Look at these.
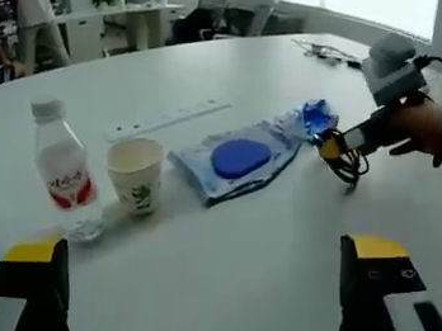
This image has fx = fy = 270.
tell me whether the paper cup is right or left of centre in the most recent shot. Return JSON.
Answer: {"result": "left"}
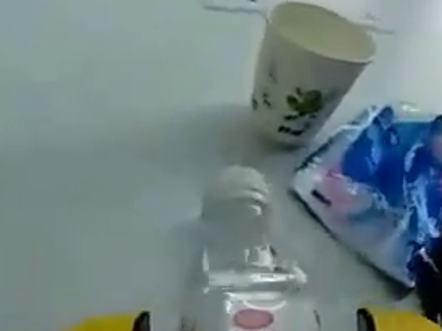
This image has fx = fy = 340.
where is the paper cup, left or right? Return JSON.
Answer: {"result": "right"}
